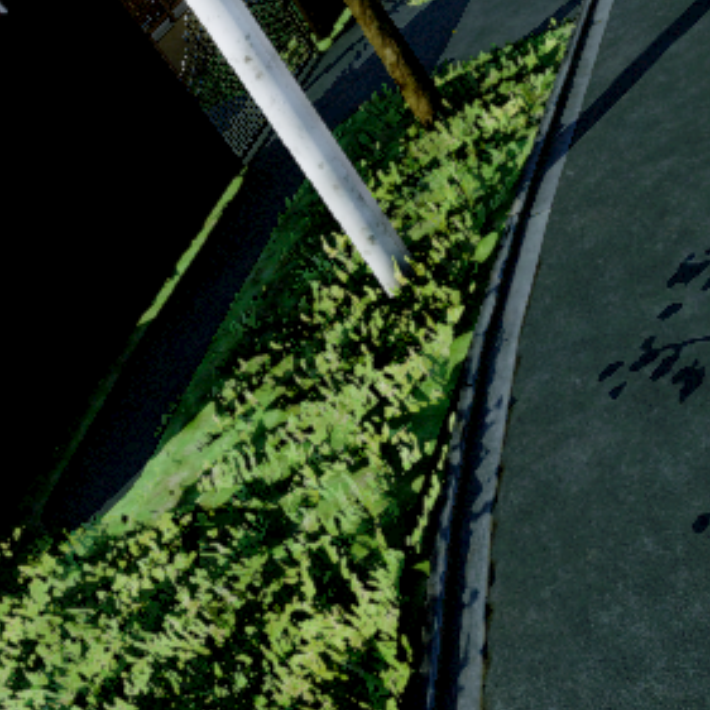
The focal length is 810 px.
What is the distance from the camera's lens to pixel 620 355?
432cm

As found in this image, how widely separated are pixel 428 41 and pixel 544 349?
608cm

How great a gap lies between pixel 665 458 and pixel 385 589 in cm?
148

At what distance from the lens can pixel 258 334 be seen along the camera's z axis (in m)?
6.97

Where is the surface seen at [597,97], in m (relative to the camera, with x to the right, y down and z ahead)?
(1.94, -1.95, 6.75)

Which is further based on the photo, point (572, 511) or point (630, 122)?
point (630, 122)

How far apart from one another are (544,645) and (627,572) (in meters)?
0.48

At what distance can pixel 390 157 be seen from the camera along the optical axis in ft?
26.6

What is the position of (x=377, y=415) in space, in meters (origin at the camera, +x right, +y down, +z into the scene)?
(0.16, 0.42, 5.25)

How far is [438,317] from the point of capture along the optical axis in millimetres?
5694

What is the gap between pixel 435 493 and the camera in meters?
4.26

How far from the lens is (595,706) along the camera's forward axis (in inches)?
113

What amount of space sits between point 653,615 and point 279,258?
17.9 ft

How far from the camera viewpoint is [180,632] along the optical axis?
4.54 metres

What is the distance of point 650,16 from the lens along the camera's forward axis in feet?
23.7

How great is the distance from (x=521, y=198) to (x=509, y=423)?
89.1 inches

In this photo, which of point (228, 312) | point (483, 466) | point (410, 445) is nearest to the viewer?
point (483, 466)

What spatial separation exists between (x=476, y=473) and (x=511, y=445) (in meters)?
0.24

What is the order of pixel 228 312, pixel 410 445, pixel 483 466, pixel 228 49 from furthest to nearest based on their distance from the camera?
pixel 228 312, pixel 228 49, pixel 410 445, pixel 483 466

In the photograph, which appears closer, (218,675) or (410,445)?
(218,675)

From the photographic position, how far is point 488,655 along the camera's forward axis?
3.38 metres

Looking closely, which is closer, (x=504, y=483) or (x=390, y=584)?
(x=390, y=584)

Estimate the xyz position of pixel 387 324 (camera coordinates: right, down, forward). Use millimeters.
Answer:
(248, -163, 5774)
